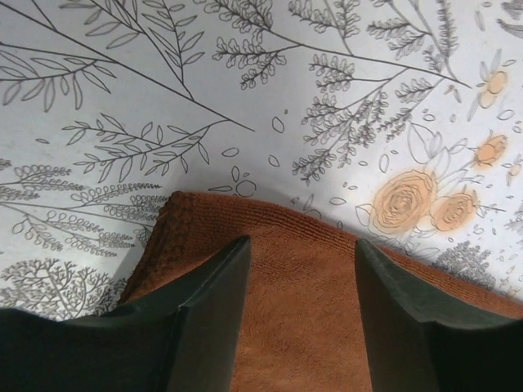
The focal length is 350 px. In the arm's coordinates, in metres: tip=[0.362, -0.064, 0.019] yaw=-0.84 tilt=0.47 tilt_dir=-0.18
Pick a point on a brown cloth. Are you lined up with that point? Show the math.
Brown cloth: pixel (300, 350)
Spot straight below the gripper: (292, 228)
Error right in the picture ≈ 0.002 m
Error up in the picture ≈ -0.089 m
Picture right, in the arm's axes = (cos(yaw), sin(yaw)) = (cos(-0.84), sin(-0.84)) = (0.667, -0.745)
Picture up, in the arm's axes = (-sin(yaw), cos(yaw)) = (0.745, 0.667)
Move = error right × picture right + error up × picture up = 0.002 × (0.667, -0.745) + (-0.089) × (0.745, 0.667) = (-0.065, -0.061) m
New position = tip + move = (0.362, -0.064) + (-0.065, -0.061) = (0.297, -0.125) m
Length of the move = √((-0.065)² + (-0.061)²) = 0.089 m
Lined up (within 0.02 m)? 0.089 ≥ 0.02, so no
